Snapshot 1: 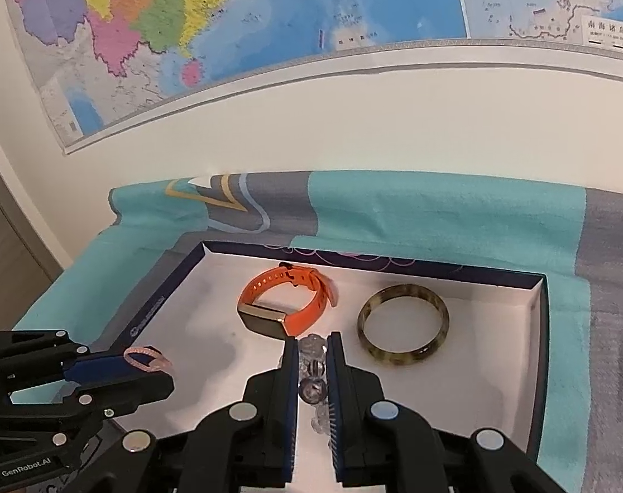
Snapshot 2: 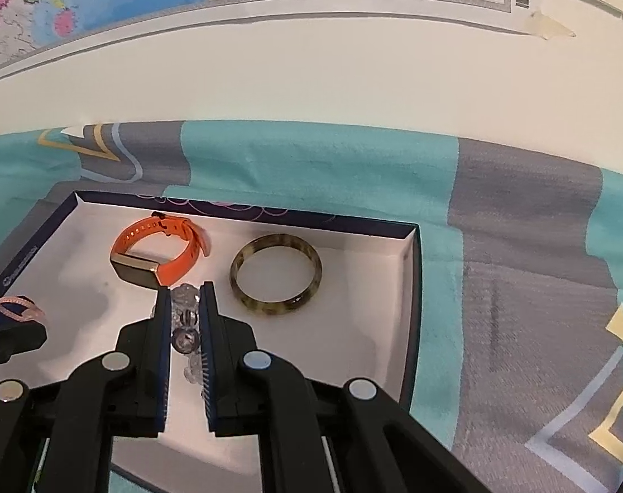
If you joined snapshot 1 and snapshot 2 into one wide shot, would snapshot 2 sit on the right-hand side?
Yes.
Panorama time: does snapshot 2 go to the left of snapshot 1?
No.
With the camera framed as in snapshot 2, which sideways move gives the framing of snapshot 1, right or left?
Left.
